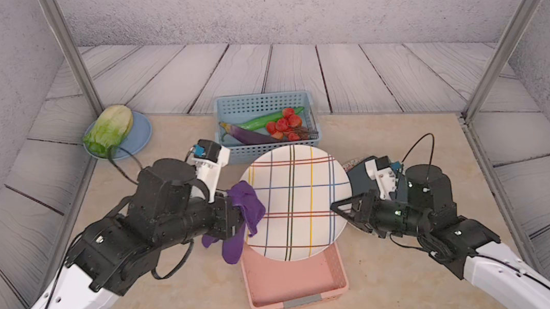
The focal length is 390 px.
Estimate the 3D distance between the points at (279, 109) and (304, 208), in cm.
49.3
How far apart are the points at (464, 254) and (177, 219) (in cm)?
40.3
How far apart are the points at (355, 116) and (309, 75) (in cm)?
21.5
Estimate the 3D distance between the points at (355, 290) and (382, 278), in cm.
7.2
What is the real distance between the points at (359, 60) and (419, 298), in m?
0.644
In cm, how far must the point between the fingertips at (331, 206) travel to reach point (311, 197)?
4.7
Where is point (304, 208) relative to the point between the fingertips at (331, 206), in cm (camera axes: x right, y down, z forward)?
-5.4, 0.7, 1.7
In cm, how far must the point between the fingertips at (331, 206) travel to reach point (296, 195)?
8.0
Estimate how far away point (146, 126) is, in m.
1.189
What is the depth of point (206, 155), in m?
0.580
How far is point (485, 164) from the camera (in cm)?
116.4
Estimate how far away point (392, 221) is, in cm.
67.5
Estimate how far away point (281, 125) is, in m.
1.142
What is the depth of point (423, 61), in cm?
113.0
